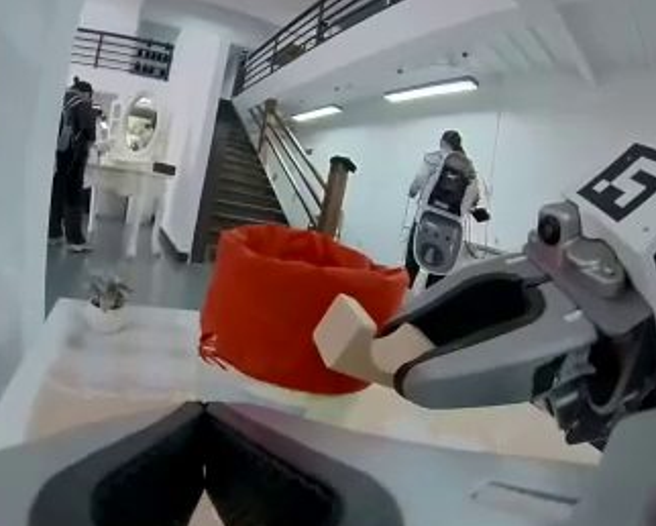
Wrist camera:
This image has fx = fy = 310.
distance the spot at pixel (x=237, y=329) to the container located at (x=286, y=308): 0.04 meters
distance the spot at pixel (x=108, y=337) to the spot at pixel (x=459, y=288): 0.41 meters
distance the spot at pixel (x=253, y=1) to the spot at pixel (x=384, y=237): 4.89 meters
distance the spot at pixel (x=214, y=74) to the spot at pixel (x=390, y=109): 2.59 meters
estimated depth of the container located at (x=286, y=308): 0.22 meters
